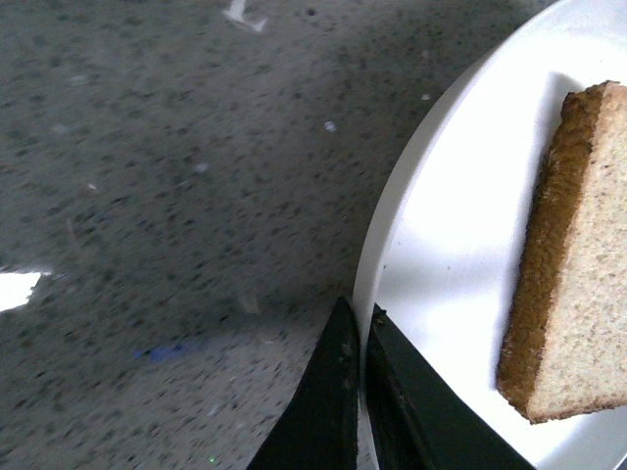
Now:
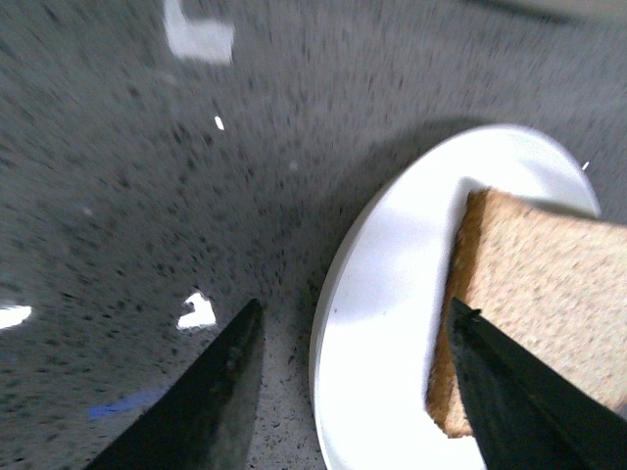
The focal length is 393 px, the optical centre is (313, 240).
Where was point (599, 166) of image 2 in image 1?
out of view
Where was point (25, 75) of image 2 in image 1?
out of view
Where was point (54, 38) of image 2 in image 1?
out of view
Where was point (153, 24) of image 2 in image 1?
out of view
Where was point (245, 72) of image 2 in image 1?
out of view
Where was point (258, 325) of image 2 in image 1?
on the gripper
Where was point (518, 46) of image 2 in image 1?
out of view
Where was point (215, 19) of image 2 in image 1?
out of view
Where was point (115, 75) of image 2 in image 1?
out of view
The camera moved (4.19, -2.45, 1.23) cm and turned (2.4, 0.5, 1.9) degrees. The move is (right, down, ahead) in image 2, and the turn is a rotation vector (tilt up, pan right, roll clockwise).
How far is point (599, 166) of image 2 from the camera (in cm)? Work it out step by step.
Same point in image 1: out of view, so can't triangulate
Depth by eye ~ 23.3 cm
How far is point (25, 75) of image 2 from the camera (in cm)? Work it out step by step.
Same point in image 1: out of view, so can't triangulate
Depth by eye ~ 9.7 cm
